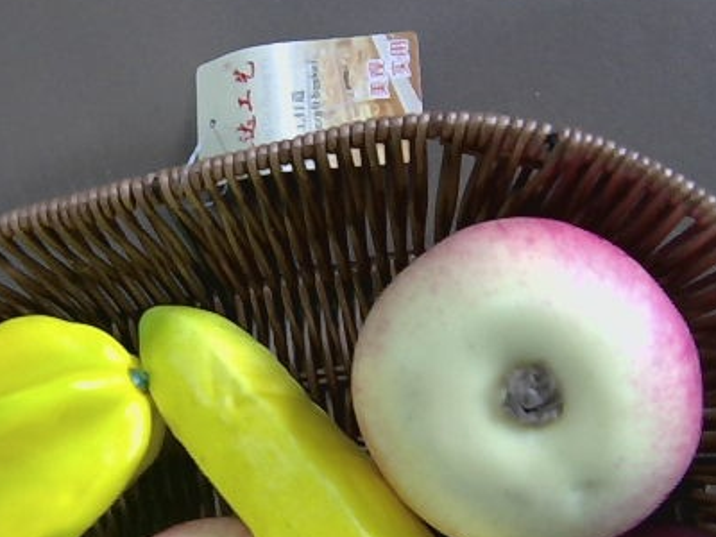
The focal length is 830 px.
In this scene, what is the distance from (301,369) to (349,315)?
23 mm

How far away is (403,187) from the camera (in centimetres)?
23.4

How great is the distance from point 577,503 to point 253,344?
0.098 m

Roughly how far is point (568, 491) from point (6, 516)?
142 millimetres

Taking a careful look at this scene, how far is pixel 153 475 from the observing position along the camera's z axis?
26.2cm

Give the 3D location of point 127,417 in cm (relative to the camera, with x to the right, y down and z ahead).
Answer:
(-6.2, 4.0, 21.8)

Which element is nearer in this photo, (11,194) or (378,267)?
(378,267)

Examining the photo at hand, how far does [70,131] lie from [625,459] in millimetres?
207

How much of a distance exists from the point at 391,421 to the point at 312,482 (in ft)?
0.083

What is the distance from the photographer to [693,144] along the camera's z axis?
0.252 metres

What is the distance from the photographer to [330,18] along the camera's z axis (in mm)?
268

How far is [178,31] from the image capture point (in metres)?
0.276

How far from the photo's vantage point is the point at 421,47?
0.864 ft

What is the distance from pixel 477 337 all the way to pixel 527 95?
106 millimetres

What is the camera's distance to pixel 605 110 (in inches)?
10.06

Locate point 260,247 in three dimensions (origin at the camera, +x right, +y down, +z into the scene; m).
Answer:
(-0.029, -0.006, 0.247)

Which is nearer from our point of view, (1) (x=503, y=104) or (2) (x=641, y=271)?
(2) (x=641, y=271)

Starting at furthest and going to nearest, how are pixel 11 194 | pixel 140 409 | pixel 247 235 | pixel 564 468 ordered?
pixel 11 194
pixel 247 235
pixel 140 409
pixel 564 468

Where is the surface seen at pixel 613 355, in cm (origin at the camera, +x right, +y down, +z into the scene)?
(5.3, 1.8, 17.6)

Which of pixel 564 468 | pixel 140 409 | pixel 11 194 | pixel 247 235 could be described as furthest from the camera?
pixel 11 194

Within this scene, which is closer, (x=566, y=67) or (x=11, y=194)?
(x=566, y=67)

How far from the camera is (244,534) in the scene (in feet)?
0.698

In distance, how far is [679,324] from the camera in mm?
188
